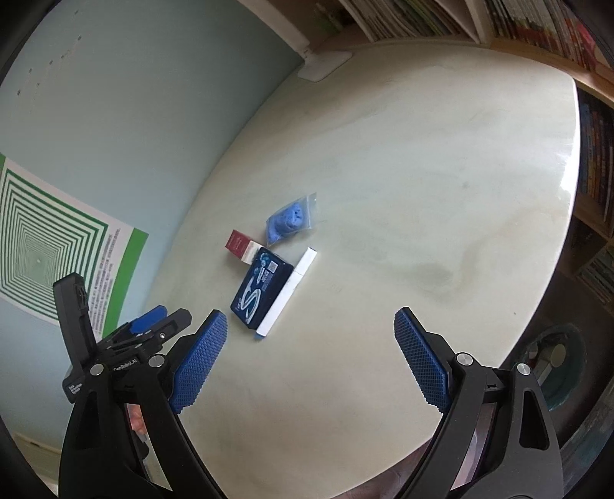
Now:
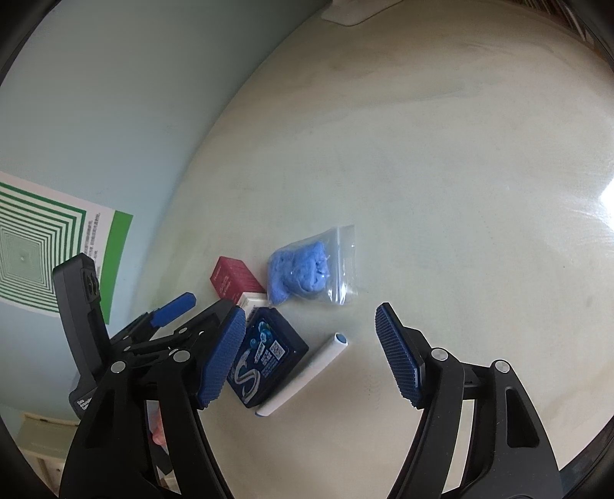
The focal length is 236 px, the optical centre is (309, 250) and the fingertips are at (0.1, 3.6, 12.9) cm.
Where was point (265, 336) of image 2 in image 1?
[265, 261]
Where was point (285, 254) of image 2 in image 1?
[276, 214]
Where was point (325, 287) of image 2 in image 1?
[301, 224]
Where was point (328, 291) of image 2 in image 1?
[303, 228]
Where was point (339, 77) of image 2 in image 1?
[309, 119]
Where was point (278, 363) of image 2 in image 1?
[273, 275]
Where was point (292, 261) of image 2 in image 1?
[281, 215]
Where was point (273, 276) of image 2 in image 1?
[270, 226]
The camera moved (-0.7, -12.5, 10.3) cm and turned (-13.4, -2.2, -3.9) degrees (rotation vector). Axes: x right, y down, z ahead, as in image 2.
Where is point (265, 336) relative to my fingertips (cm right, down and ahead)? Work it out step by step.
Same point in image 1: (265, 261)
Lens distortion: small
Without the rotation = (265, 261) rotated by (13.4, 2.2, 3.9) degrees = (275, 203)
Disparity in y = 203 − 336 = -133 px
Pixels from centre = 203 − 250 = -47 px
Depth = (focal length × move down − pixels from centre × move ahead) / disparity = (236 × (-12.5) − (-47) × 10.3) / (-133) = (-2950 − (-484.1)) / (-133) = -2465.9 / (-133) = 18.5 cm
Right of the camera ≈ -3.7 cm
Down from the camera ≈ 7.2 cm
From the fingertips = (right, down, depth) − fingertips = (-3.7, 7.2, 18.5) − (0.1, 3.6, 12.9) = (-3.8, 3.6, 5.6) cm
Is that point where the fingertips would close? no
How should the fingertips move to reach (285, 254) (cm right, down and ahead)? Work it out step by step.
Same point in image 1: (276, 214)
Lens distortion: small
Without the rotation = (276, 214) rotated by (13.4, 2.2, 3.9) degrees = (288, 153)
Disparity in y = 153 − 254 = -101 px
Pixels from centre = 153 − 250 = -97 px
Depth = (focal length × move down − pixels from centre × move ahead) / disparity = (236 × (-12.5) − (-97) × 10.3) / (-101) = (-2950 − (-999.1)) / (-101) = -1950.9 / (-101) = 19.3 cm
Right of the camera = (x − centre x) × depth / focal length = (285 − 309) × 19.3 / 236 = -2.0 cm
Down from the camera = (y − centre y) × depth / focal length = (254 − 250) × 19.3 / 236 = 0.3 cm
From the fingertips = (right, down, depth) − fingertips = (-2.0, 0.3, 19.3) − (0.1, 3.6, 12.9) = (-2.1, -3.3, 6.4) cm
Is that point where the fingertips would close? no
